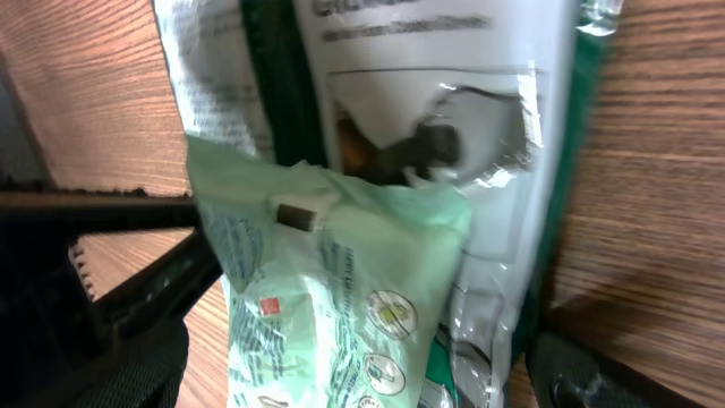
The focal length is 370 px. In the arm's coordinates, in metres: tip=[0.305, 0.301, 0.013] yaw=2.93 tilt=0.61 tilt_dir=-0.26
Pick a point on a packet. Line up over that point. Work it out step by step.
Packet: at (335, 247)
Where the gripper would land: (367, 328)
Gap right in the picture ≈ -0.009 m
Gap up in the picture ≈ 0.022 m
Picture right, in the arm's axes = (cos(yaw), sin(yaw)) = (cos(2.93), sin(2.93)) = (-0.978, 0.210)
Picture up, in the arm's axes = (-sin(yaw), cos(yaw)) = (-0.210, -0.978)
Move = gap right × picture right + gap up × picture up = -0.009 × (-0.978, 0.210) + 0.022 × (-0.210, -0.978) = (0.004, -0.023) m
New position = tip + move = (0.305, 0.301) + (0.004, -0.023) = (0.309, 0.278) m
Length of the move = √(0.004² + (-0.023)²) = 0.023 m
Already lined up (within 0.02 m)? 0.023 ≥ 0.02, so no
